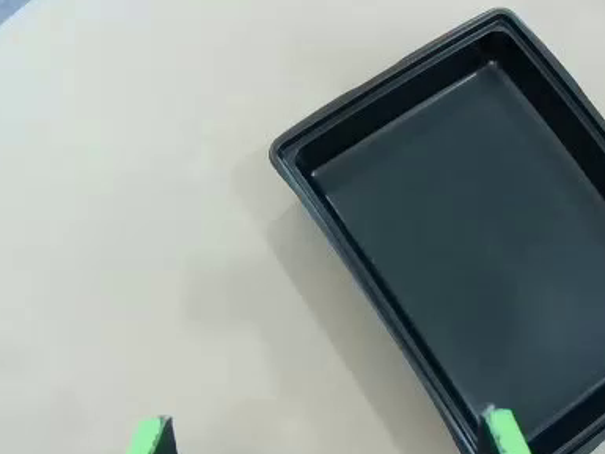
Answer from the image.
**Is the separation between the spot at pixel <494, 187> and the camera under 43 centimeters? Reply YES or NO.**
YES

**Is the separation between the spot at pixel <183, 245> and the camera under 19 centimeters? Reply YES or NO.**
NO

**Is the separation between the spot at pixel <123, 227> and the camera under 52 centimeters? Reply YES or NO.**
YES

**Is the separation between the spot at pixel <445, 187> and the camera under 49 centimeters? Reply YES or NO.**
YES

